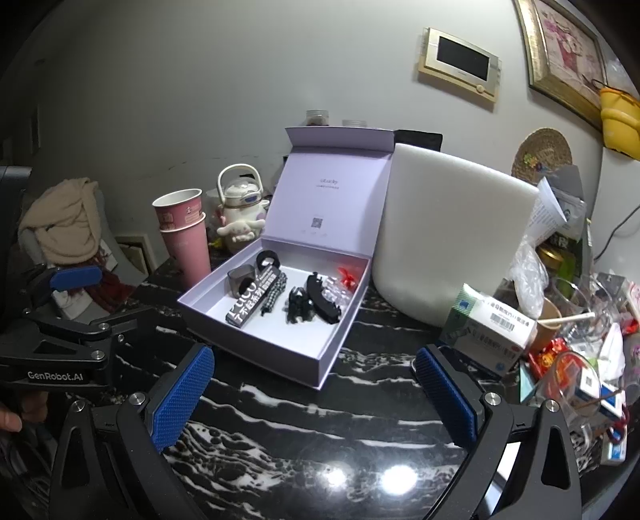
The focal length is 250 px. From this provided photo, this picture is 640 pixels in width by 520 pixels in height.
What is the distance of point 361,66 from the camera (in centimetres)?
46.4

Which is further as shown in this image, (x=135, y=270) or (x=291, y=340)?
(x=135, y=270)

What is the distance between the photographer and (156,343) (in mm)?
314

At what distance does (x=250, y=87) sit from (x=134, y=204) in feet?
2.309

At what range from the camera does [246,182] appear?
0.456m

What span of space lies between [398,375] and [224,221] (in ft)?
1.372

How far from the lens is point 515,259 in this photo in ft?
0.906

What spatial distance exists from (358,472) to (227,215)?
1.562 ft

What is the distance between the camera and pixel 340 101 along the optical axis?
1.746ft

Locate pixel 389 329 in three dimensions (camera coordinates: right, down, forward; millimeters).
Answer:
(109, 84, 349)

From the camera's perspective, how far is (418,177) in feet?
0.983

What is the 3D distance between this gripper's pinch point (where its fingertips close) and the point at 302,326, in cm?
22.9

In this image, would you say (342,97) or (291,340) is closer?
(291,340)

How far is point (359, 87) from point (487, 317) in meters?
0.601

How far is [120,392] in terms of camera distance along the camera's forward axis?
229 millimetres

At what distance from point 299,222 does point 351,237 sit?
0.342 ft

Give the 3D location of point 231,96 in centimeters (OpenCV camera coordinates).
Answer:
(-24.7, -51.9, 55.9)

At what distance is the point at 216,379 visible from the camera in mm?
275

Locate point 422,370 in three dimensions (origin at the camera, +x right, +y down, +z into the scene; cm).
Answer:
(5.0, 4.6, 10.2)

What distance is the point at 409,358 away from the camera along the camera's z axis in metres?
0.302

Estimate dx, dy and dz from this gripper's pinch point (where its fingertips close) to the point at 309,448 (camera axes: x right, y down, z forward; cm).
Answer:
(-0.7, 14.3, 7.6)

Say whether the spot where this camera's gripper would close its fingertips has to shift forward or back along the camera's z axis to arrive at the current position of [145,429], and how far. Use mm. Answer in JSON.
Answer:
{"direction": "back", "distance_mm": 78}

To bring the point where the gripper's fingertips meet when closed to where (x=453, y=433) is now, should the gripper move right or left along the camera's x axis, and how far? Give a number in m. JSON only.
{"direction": "right", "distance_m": 0.050}

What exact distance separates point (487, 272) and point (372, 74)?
0.559 metres

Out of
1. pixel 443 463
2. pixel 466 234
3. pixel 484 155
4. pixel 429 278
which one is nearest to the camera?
pixel 443 463

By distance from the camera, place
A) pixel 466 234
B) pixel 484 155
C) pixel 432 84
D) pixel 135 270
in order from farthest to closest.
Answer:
pixel 135 270
pixel 484 155
pixel 432 84
pixel 466 234

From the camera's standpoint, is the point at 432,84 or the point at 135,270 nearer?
the point at 432,84
